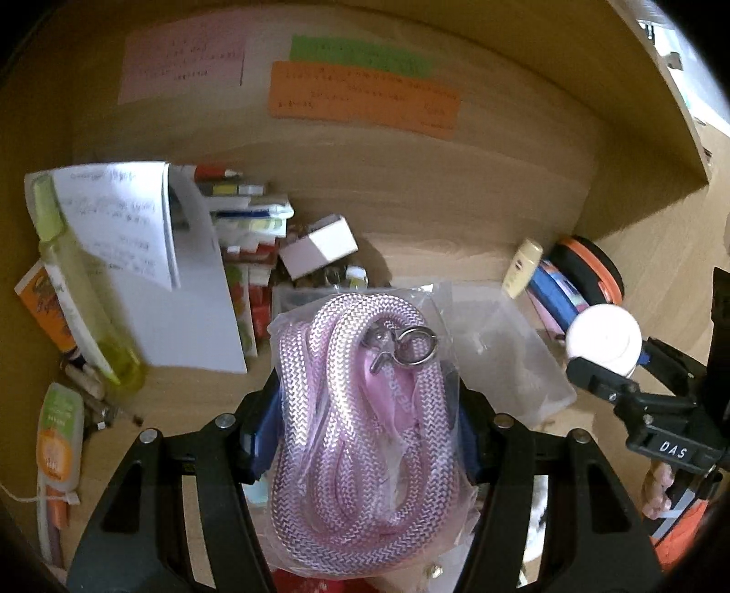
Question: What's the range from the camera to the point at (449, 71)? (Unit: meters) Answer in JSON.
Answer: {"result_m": 0.226}

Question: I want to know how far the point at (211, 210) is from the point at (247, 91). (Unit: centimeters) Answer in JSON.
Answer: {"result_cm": 13.1}

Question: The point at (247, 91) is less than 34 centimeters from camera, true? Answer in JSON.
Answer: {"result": true}

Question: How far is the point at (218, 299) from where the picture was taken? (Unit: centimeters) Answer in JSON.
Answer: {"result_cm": 19.4}

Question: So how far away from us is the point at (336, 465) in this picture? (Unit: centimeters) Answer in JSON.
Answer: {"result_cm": 8.5}

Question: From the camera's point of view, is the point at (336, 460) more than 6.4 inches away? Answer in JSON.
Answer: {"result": false}

